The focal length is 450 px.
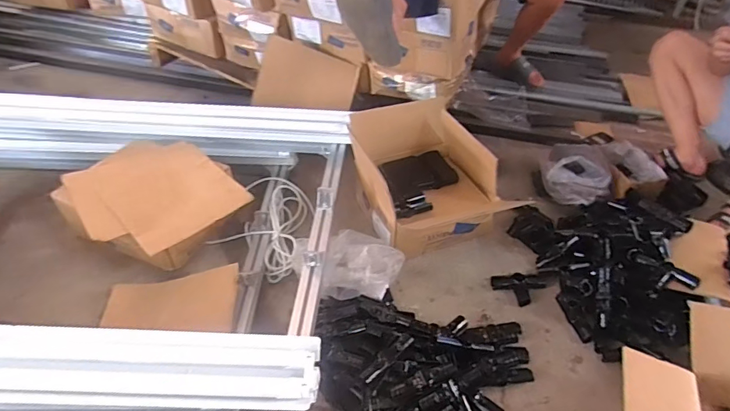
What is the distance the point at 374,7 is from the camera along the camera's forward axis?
1.074 meters

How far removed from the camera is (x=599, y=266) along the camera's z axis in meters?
1.010

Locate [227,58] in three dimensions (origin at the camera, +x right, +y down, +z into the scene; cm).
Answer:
(-50.3, -54.8, 176.7)

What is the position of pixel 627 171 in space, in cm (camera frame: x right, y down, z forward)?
(90.5, -11.6, 146.7)

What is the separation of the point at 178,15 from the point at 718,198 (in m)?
1.934

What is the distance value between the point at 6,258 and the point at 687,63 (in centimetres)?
206.4

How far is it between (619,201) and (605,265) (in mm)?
206

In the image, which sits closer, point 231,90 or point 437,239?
point 437,239

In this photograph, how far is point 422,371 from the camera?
2.804 ft

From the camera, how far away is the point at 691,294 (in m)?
0.914

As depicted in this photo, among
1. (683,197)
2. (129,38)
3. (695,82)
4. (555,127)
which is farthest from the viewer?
(129,38)

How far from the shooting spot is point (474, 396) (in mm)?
849

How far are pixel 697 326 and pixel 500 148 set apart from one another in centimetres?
95.7

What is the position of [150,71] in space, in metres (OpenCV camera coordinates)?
(-0.907, -0.575, 2.067)

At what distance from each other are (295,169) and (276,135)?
0.388 ft

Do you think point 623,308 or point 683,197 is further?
point 683,197

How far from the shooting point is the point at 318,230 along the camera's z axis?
106.0 cm

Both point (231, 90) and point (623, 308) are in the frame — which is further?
point (231, 90)

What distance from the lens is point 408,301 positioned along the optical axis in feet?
3.502

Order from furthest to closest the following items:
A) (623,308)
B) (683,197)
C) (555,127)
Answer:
(555,127), (683,197), (623,308)

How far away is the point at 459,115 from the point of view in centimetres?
166.3

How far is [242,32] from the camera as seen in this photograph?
5.483ft

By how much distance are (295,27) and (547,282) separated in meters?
1.153
